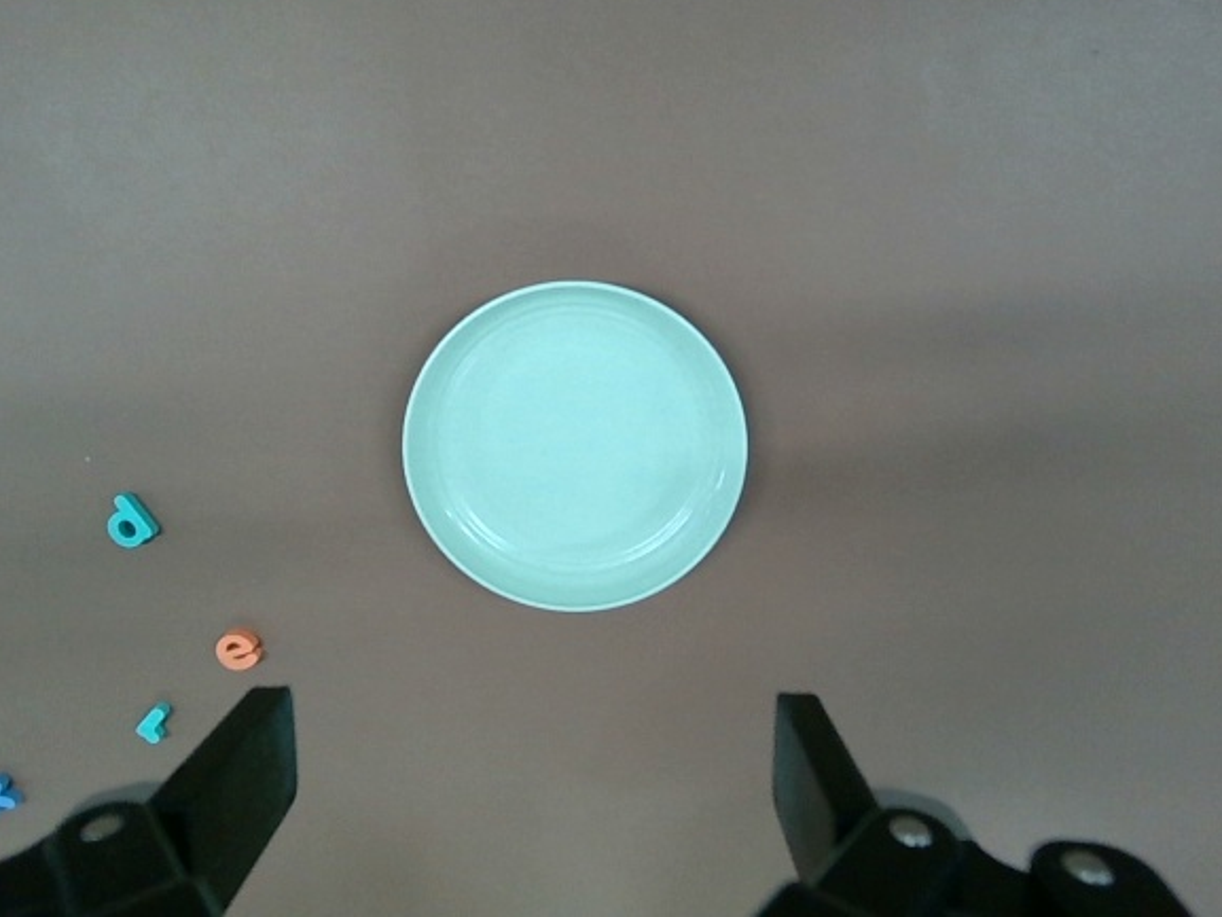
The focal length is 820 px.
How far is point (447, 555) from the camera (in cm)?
49.0
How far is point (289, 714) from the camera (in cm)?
15.5
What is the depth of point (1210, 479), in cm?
50.0
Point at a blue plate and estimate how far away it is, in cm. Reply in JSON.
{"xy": [574, 430], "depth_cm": 49.1}
